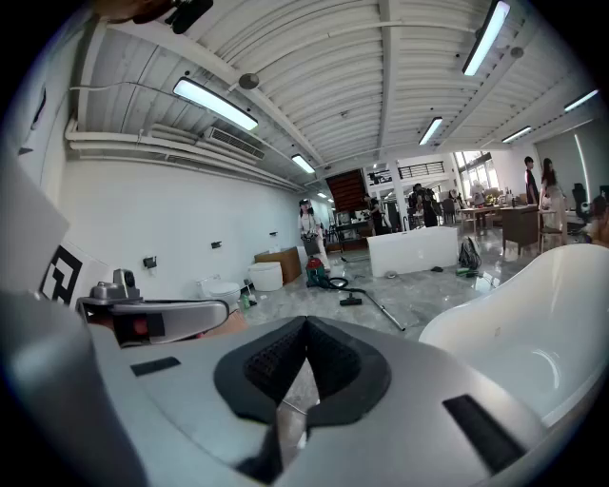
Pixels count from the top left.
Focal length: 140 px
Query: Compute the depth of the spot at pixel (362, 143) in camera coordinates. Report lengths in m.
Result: From where the picture was taken, the spot at pixel (362, 143) is about 3.16 meters away.
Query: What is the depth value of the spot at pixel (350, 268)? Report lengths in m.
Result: The picture puts the spot at pixel (350, 268) at a depth of 2.86 meters.
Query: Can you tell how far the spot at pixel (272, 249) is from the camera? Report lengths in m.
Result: Along the camera's viewing axis, the spot at pixel (272, 249) is 3.03 meters out.
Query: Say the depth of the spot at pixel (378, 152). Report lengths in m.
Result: The estimated depth of the spot at pixel (378, 152) from the camera is 3.61 meters.
